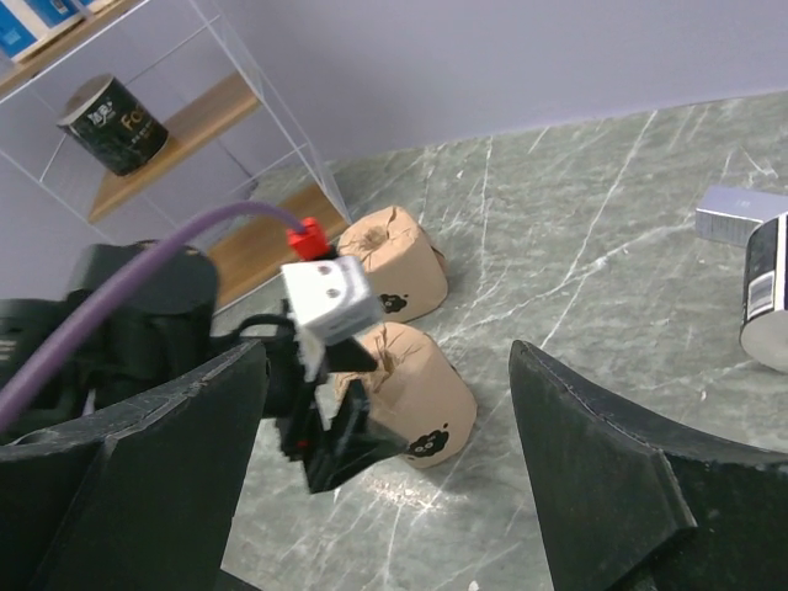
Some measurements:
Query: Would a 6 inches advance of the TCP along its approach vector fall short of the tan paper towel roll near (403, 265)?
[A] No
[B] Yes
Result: [B]
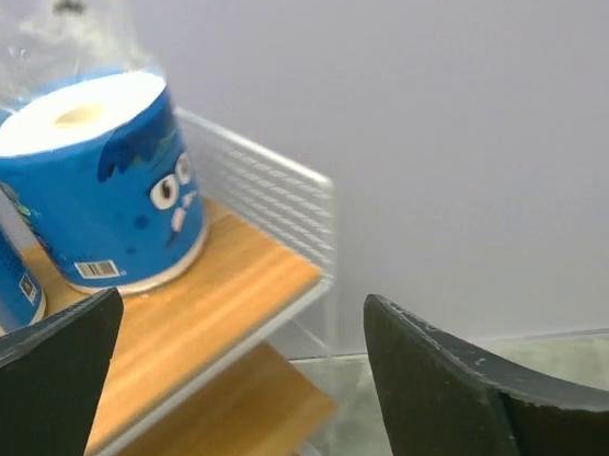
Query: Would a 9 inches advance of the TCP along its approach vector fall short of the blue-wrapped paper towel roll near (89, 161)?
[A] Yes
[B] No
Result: [B]
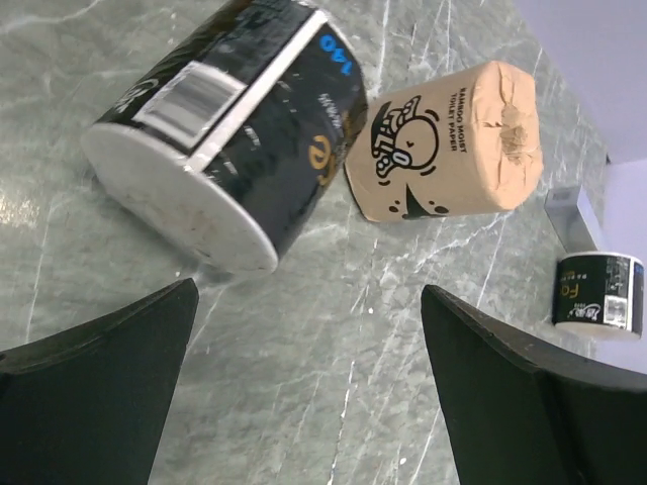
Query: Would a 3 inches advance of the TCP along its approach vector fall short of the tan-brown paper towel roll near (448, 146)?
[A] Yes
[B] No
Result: [A]
